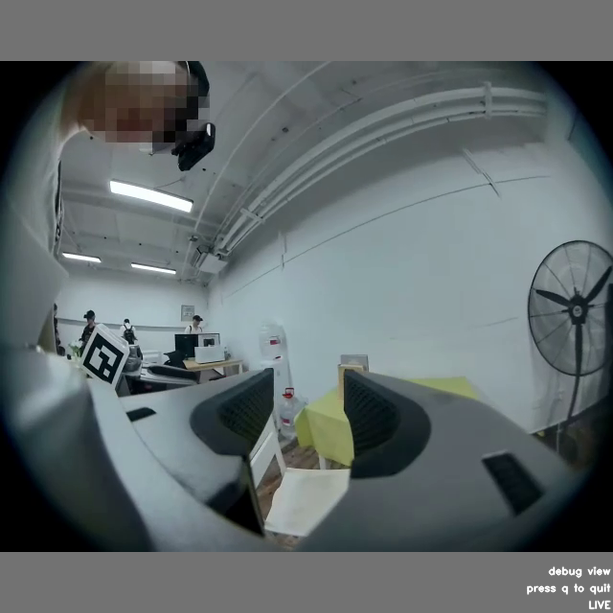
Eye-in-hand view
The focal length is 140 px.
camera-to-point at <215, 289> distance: 4.69 m.
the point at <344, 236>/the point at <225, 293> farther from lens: The point at <225, 293>.
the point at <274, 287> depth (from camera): 2.18 m.
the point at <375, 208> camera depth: 1.21 m.
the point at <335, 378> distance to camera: 1.37 m.
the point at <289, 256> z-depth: 1.99 m.
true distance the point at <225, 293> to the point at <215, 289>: 1.38 m.
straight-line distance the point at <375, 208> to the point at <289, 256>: 1.25 m.
